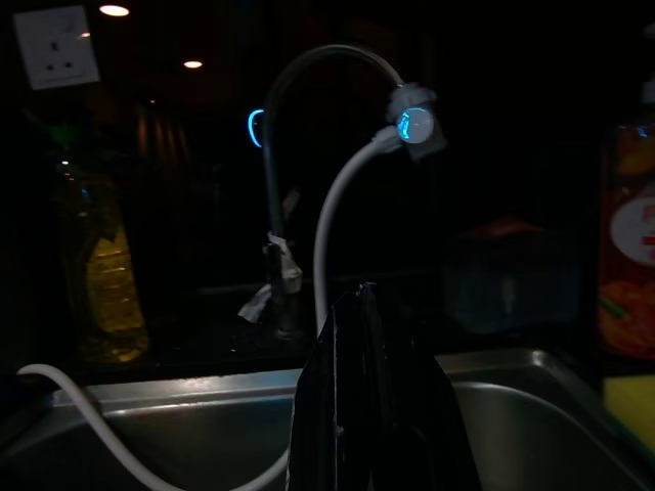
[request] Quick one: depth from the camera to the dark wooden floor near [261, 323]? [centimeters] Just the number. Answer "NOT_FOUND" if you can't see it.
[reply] NOT_FOUND
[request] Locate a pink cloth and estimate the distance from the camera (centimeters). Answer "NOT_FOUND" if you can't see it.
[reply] NOT_FOUND
